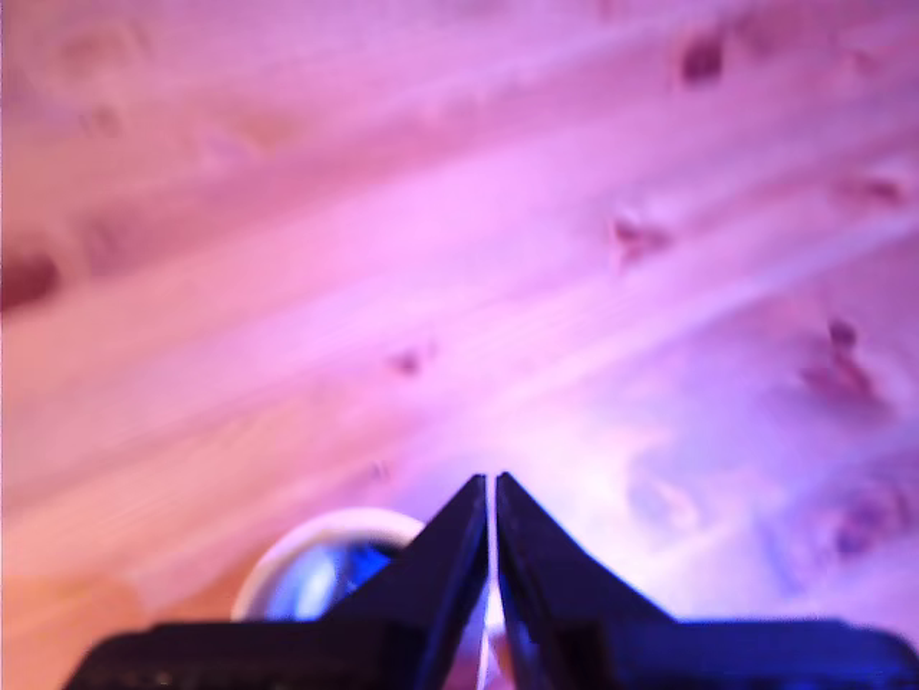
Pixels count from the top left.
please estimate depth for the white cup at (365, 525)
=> ~22.2 cm.
